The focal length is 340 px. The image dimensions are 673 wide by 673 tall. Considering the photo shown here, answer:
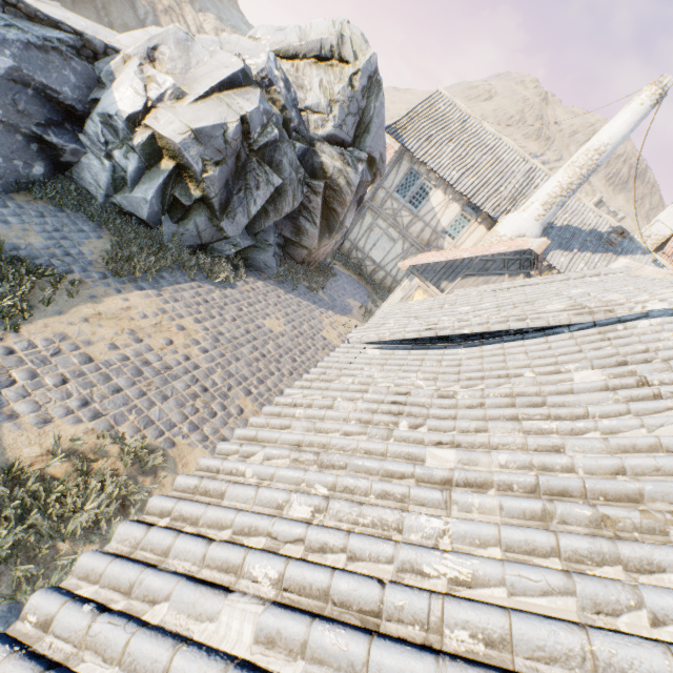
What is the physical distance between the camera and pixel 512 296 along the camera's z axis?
5273 millimetres

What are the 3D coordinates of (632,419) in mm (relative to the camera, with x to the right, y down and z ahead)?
(1692, 472, 1924)

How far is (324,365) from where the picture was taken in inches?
150

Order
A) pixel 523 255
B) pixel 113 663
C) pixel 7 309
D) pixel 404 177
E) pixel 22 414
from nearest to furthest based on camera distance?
pixel 113 663 < pixel 22 414 < pixel 7 309 < pixel 523 255 < pixel 404 177

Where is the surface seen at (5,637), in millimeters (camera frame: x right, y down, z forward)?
(-1226, 1117, 1247)

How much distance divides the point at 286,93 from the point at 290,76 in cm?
103

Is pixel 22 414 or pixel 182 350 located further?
pixel 182 350

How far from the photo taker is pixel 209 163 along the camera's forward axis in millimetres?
8812

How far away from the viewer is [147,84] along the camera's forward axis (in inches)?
337

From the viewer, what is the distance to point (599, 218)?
15555mm

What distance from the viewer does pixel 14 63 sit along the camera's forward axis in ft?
21.2

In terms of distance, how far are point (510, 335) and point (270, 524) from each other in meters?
3.29

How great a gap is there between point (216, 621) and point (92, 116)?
1108cm

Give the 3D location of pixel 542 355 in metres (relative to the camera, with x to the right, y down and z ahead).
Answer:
(1.93, 0.18, 3.16)

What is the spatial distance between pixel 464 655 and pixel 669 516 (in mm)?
983

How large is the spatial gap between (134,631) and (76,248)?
26.7 feet

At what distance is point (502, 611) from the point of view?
41.7 inches

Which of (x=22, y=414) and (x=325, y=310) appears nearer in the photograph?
(x=22, y=414)

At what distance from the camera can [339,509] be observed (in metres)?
1.62

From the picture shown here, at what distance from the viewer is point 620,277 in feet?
16.4

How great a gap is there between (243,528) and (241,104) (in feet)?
34.6

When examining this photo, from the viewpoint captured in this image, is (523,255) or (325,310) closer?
(523,255)

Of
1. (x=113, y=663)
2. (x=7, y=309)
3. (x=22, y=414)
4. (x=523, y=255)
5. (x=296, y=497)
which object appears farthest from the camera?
(x=523, y=255)
